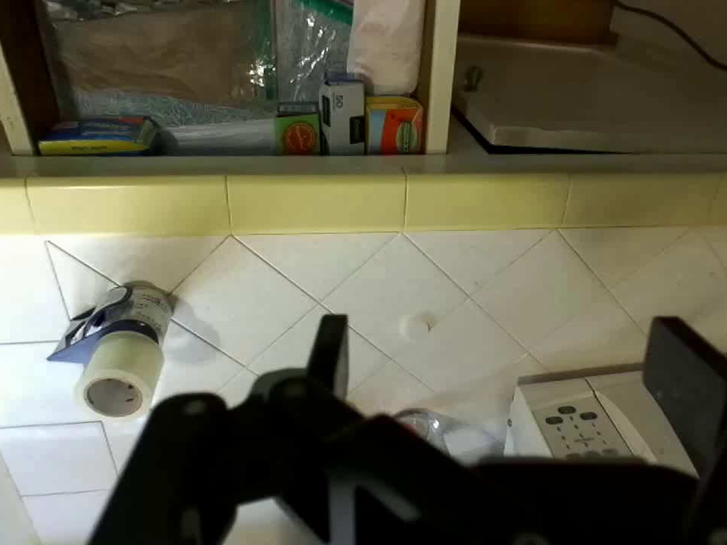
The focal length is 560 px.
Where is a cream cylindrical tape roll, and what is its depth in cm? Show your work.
Location: (117, 383)
Edges: (103, 416), (143, 335)
Apparent size = sqrt((143 - 103)^2 + (416 - 335)^2) = 90 px
Actual size ≈ 7.3 cm
Distance from the camera = focal length * actual size / apparent size = 560 * 7.3 / 90 = 45.4 cm
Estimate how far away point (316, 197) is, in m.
0.486
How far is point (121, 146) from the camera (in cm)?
51.1
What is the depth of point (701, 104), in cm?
75.8
